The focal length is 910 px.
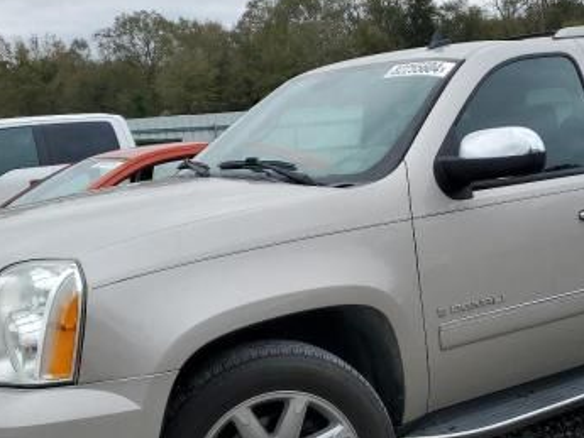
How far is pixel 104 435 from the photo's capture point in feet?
8.44

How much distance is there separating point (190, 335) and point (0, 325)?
0.54 metres

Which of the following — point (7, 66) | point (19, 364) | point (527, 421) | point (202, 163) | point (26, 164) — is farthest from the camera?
point (7, 66)

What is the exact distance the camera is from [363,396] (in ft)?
9.59

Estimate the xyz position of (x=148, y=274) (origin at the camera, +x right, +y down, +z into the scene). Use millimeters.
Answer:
(-420, 166, 2704)

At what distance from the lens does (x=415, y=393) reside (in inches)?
127

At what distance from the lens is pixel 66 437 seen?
8.33 ft

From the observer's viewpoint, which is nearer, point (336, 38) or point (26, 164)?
point (26, 164)

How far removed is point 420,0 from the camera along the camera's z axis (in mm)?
60919

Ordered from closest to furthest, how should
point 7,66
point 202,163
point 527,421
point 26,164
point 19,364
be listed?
point 19,364
point 527,421
point 202,163
point 26,164
point 7,66

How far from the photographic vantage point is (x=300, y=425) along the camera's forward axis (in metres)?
2.87

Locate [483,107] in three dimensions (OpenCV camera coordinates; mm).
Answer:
(756, -441, 3566)

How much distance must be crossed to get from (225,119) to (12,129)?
1194 centimetres

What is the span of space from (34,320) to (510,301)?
5.67 ft

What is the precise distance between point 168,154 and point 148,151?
19 centimetres

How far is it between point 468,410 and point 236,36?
186 ft

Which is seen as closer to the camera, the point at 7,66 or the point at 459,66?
the point at 459,66

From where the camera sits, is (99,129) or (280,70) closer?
(99,129)

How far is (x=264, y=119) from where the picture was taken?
168 inches

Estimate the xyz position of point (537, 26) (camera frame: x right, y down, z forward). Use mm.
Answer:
(14333, -11266, 52727)

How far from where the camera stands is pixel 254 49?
185ft

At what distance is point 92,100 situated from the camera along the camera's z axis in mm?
54219

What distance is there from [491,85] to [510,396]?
1249mm
